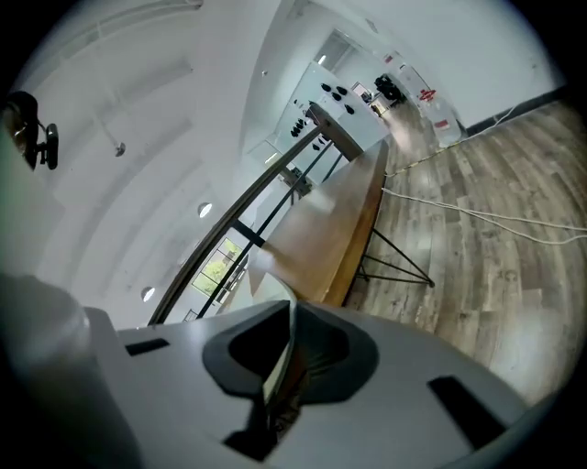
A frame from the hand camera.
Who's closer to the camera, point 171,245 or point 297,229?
Point 297,229.
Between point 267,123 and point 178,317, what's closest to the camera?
Point 267,123.
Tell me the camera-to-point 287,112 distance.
10.1 feet.
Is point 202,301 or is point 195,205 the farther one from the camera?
Point 202,301.
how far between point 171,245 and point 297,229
20.2 feet.
